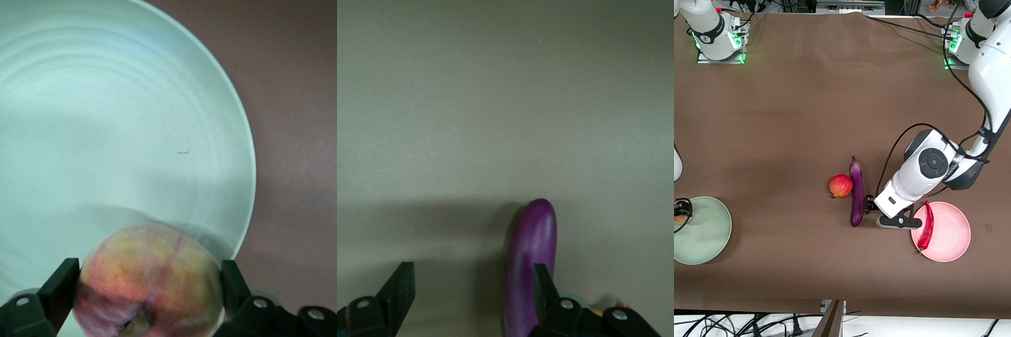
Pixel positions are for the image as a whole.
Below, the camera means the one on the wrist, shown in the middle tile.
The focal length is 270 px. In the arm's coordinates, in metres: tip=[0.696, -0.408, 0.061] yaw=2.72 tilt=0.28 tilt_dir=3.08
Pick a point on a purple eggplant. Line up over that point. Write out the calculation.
Purple eggplant: pixel (531, 256)
Where the gripper would land: (458, 245)
Error right in the picture: about 0.051 m
Error up in the picture: about -0.003 m
Picture right, in the arm's axes = (cos(yaw), sin(yaw)) = (cos(2.72), sin(2.72)) = (-0.912, 0.409)
Picture up, in the arm's axes = (-sin(yaw), cos(yaw)) = (-0.409, -0.912)
Move = error right * picture right + error up * picture up = 0.051 * (-0.912, 0.409) + (-0.003) * (-0.409, -0.912) = (-0.045, 0.024) m
Goal = tip + move = (0.696, -0.408) + (-0.045, 0.024) = (0.651, -0.384) m
Length of the move = sqrt((-0.045)^2 + 0.024^2) = 0.051 m
Lined up before moving (within 0.02 m)? 0.051 >= 0.02, so no
